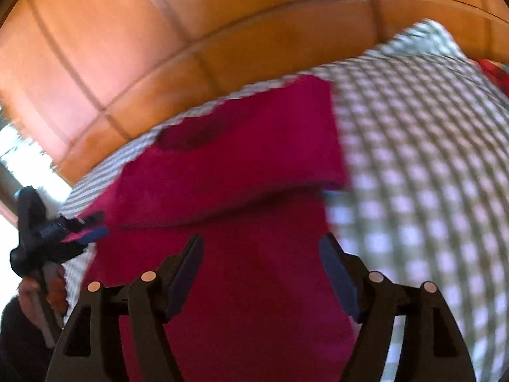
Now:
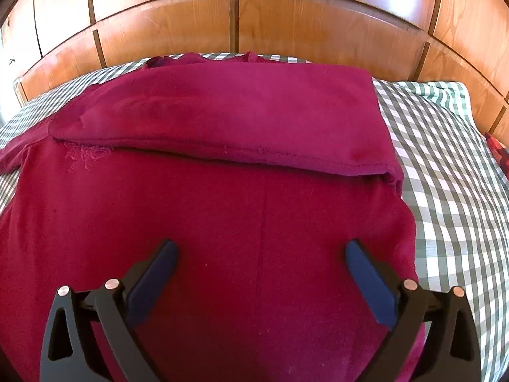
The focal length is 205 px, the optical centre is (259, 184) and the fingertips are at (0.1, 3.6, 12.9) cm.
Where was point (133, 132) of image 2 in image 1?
[161, 208]
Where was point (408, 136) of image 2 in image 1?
[373, 113]
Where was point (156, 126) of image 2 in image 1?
[175, 195]
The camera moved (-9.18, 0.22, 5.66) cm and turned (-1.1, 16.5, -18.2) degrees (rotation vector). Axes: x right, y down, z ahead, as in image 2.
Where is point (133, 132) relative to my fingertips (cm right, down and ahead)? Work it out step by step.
Same point in image 1: (161, 208)
Lens distortion: noticeable, but triangulation still works here
With the camera's turn undone = (161, 208) rotated by (1.1, -16.5, 18.2) degrees = (72, 159)
Parallax in x = 72 - 133 = -61 px
Pixels from centre = 72 - 259 = -187 px
Depth = (focal length * move right - pixels from centre * move ahead) / parallax = (205 * (-9.18) - (-187) * 5.66) / (-61) = (-1881.9 - (-1058.42)) / (-61) = -823.48 / (-61) = 13.5 cm
Right of the camera ≈ -10.0 cm
Down from the camera ≈ -4.0 cm
Offset = (right, down, depth) - fingertips = (-10.0, -4.0, 13.5) - (0.1, 3.6, 12.9) = (-10.1, -7.6, 0.6) cm
Between the fingers? no
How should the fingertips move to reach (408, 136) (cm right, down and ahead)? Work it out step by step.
Same point in image 1: (373, 113)
Lens distortion: too large to triangulate
Depth ≈ 20.1 cm
Right of the camera ≈ 18.7 cm
Down from the camera ≈ -6.0 cm
Offset = (right, down, depth) - fingertips = (18.7, -6.0, 20.1) - (0.1, 3.6, 12.9) = (18.6, -9.6, 7.2) cm
Between the fingers? no
